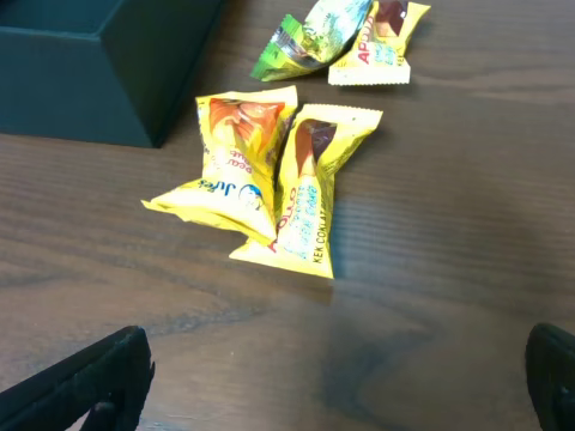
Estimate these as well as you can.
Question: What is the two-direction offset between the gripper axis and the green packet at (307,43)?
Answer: You'd move 1.8 cm to the left and 6.7 cm up.

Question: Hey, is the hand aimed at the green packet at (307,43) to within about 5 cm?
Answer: Nope.

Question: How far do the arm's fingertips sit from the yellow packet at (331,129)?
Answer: Looks like 15.0 cm.

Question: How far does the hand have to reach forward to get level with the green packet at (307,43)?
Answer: About 21.0 cm along the axis.

